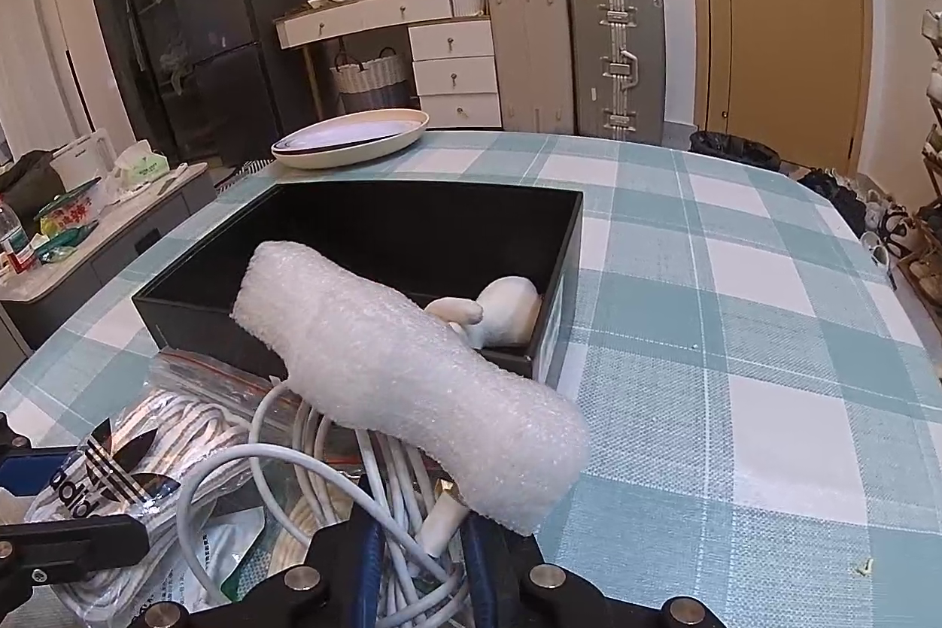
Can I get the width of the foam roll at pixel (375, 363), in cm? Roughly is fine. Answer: 3 cm
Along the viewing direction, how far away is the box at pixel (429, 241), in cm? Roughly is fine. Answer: 24 cm
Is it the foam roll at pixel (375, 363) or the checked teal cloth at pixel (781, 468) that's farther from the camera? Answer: the checked teal cloth
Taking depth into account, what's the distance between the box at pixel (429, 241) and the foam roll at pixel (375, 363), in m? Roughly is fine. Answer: 0.16 m
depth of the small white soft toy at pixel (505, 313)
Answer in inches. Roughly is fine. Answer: 8 in
